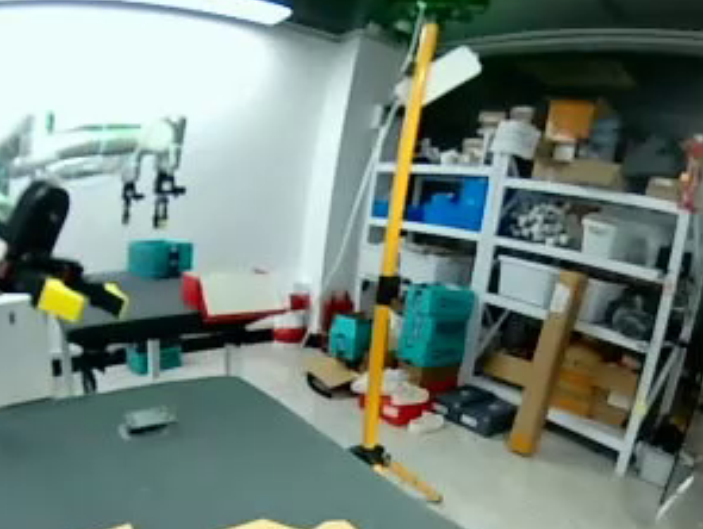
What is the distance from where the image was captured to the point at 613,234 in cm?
234.2

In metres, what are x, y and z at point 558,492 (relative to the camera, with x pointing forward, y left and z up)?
(1.947, -0.929, -1.019)

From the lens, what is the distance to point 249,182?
143.65 inches

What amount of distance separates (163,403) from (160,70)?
9.649 feet

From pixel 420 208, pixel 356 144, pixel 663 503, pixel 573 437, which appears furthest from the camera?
pixel 356 144

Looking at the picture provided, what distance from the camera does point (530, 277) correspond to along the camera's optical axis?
271.3 centimetres

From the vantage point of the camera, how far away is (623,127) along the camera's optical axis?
2361 millimetres

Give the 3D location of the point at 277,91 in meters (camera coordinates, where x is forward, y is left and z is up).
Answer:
(3.639, 0.609, 1.327)

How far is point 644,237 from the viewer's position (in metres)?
2.47

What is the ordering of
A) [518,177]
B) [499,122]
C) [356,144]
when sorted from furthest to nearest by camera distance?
[356,144] > [499,122] > [518,177]

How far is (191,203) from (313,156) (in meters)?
1.03

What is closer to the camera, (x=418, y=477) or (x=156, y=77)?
(x=418, y=477)

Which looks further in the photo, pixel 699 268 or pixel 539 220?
pixel 539 220

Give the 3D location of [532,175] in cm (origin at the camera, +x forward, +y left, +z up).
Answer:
(280.5, -102.6, 56.5)

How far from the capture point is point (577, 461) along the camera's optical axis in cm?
225.2

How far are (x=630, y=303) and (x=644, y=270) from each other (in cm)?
25.4

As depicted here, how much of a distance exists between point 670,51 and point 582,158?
1.03 m

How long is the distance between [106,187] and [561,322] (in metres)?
2.89

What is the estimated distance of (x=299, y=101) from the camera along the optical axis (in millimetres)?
3767

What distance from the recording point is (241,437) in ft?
2.33

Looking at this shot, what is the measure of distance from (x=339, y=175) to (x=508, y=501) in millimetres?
2703

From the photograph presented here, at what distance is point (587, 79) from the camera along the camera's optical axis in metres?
3.61

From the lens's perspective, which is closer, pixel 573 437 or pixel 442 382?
pixel 573 437
